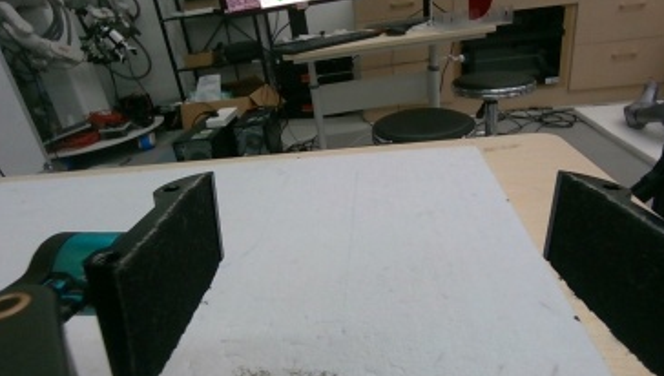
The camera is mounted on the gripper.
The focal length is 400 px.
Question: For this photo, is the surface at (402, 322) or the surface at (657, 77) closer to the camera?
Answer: the surface at (402, 322)

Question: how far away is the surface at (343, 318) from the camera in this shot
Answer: approximately 0.220 m

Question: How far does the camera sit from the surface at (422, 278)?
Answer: approximately 0.241 m

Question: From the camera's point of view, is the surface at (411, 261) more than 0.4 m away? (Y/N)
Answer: N

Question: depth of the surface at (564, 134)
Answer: approximately 2.102 m

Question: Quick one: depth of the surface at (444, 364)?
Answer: approximately 0.185 m

